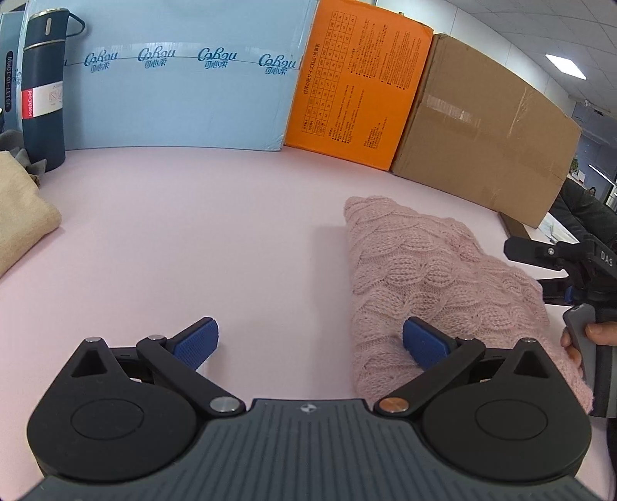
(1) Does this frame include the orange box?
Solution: Yes.
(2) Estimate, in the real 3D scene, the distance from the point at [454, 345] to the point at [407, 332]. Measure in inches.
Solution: 1.4
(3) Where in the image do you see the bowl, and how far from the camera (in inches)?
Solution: Not in this picture.
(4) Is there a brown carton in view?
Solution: Yes.
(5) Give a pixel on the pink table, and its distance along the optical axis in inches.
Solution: [192, 231], 9.0 inches
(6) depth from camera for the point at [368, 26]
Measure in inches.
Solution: 13.9
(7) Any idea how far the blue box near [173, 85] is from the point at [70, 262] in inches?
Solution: 11.4
